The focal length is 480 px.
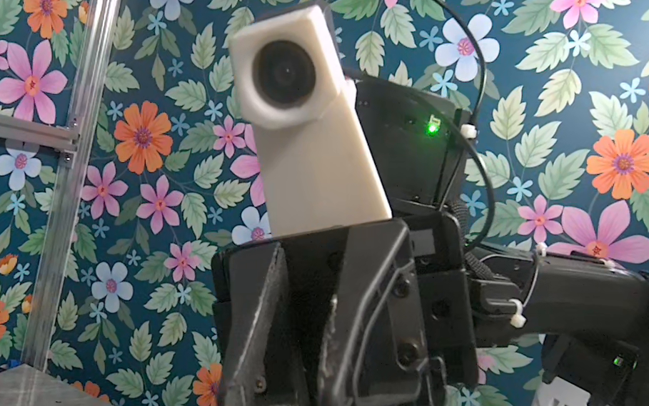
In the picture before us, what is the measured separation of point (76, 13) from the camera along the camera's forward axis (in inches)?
32.55

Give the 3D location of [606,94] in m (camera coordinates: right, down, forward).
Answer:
(0.388, -0.136, 0.702)

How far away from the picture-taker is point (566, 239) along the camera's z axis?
2.317 ft

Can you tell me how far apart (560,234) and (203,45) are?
2.088ft

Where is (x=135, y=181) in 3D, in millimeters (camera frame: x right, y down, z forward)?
(-348, -34, 860)

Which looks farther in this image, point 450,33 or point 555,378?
point 450,33

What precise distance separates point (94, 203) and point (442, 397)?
854 millimetres

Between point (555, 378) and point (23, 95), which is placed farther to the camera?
point (23, 95)

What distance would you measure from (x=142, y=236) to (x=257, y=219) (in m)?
0.224

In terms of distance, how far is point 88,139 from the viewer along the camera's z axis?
2.858 feet

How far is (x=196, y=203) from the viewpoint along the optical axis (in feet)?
2.733

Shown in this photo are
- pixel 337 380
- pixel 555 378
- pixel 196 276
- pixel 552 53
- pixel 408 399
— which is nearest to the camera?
pixel 337 380

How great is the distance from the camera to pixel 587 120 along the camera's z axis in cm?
70.6

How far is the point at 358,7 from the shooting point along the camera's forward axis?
0.779 metres

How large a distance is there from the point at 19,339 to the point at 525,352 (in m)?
0.877

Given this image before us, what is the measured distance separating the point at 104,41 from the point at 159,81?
0.410ft

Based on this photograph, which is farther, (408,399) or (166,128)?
(166,128)

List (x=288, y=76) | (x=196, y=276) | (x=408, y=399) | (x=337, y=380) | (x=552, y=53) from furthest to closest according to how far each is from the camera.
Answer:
(x=196, y=276), (x=552, y=53), (x=288, y=76), (x=408, y=399), (x=337, y=380)

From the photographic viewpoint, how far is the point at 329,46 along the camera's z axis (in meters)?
0.173

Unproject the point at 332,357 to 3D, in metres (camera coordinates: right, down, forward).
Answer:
(0.001, 0.039, 0.125)

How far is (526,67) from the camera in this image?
0.724 metres

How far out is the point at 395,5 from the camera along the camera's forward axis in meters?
0.767

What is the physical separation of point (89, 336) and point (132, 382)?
4.66 inches
